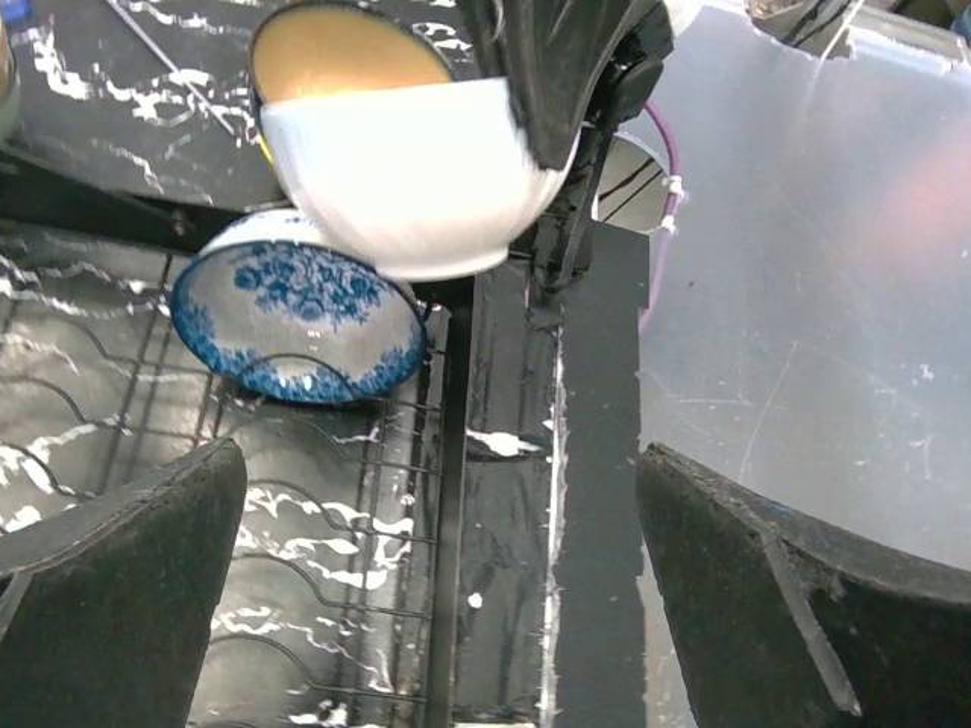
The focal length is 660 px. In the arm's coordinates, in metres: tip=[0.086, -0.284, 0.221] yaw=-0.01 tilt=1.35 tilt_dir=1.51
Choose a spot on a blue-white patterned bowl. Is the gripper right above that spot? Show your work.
Blue-white patterned bowl: pixel (296, 311)
Spot straight below the gripper: (344, 587)
Offset right in the picture ≈ -0.038 m
Offset up in the picture ≈ 0.139 m
Picture right, in the arm's axes = (cos(yaw), sin(yaw)) = (cos(-0.01), sin(-0.01)) = (1.000, -0.010)
Picture up, in the arm's axes = (-sin(yaw), cos(yaw)) = (0.010, 1.000)
Move = offset right · picture right + offset up · picture up = -0.038 · (1.000, -0.010) + 0.139 · (0.010, 1.000) = (-0.037, 0.139) m
New position = tip + move = (0.086, -0.284) + (-0.037, 0.139) = (0.049, -0.145) m
Length of the move = √((-0.037)² + 0.139²) = 0.144 m
Lined up (within 0.02 m)? 0.144 ≥ 0.02, so no
